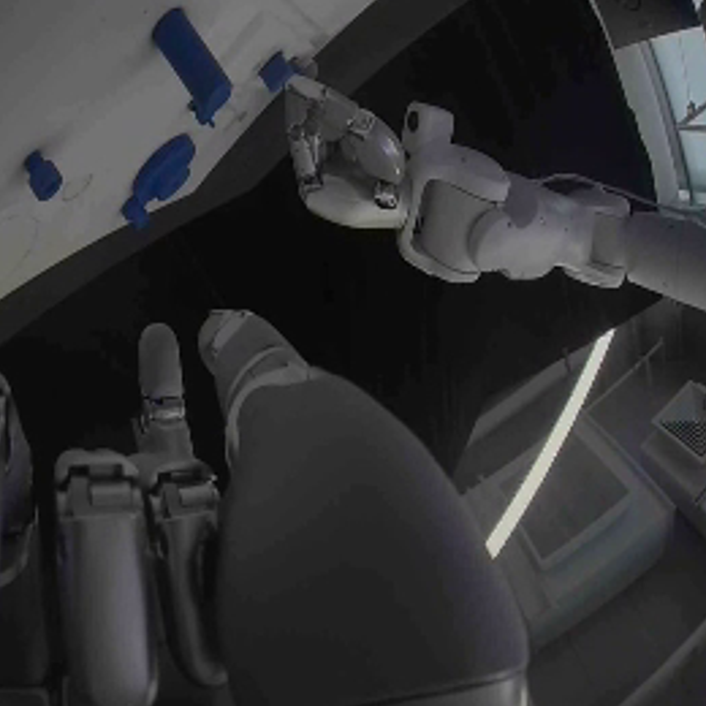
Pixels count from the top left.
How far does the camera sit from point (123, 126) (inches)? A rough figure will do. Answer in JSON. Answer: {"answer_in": 7}
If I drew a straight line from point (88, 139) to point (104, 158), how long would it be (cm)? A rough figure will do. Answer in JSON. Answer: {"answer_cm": 4}
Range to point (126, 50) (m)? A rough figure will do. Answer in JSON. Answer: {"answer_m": 0.12}
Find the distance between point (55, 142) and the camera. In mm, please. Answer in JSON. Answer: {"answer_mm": 118}
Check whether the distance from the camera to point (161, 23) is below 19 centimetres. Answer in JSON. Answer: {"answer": true}
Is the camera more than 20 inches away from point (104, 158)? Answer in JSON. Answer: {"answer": false}
